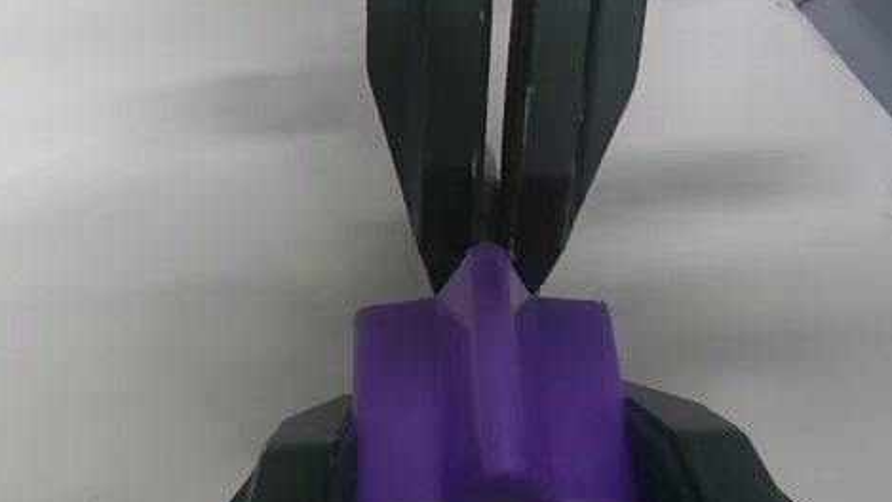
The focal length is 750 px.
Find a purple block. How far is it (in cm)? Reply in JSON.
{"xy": [487, 383], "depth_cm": 7.5}
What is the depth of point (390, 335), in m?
0.088
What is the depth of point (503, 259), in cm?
8.4
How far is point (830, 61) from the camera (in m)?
0.155
